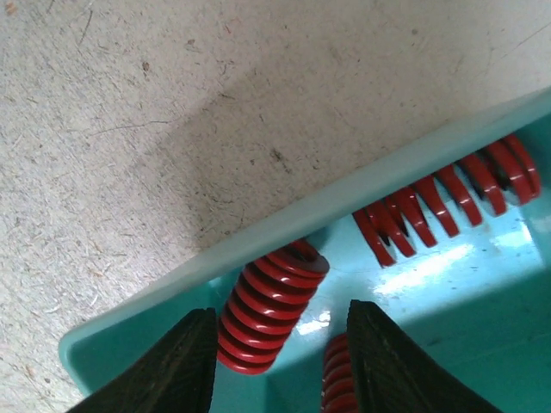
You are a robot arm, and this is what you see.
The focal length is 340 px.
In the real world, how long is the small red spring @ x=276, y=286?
56 millimeters
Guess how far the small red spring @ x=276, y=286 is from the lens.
117 millimeters
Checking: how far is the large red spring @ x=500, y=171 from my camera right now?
94 millimeters
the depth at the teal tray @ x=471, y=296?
132 millimeters
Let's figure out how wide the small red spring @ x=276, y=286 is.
27 millimeters
